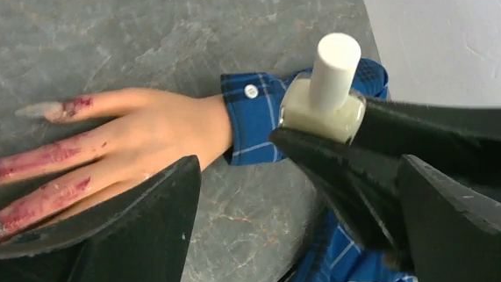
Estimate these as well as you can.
Would the white cap seen at (338, 51) be cut away before the middle if you cropped the photo bit by bit from its left side?
Answer:
No.
On which side should I place a label so it sits over the white cap seen at (338, 51), left or right?
Answer:
Right.
